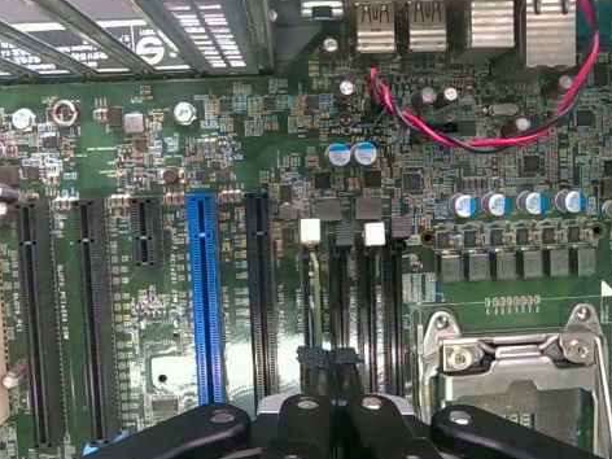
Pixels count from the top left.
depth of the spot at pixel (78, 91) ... 18 cm
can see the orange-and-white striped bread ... No
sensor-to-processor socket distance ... 19 cm
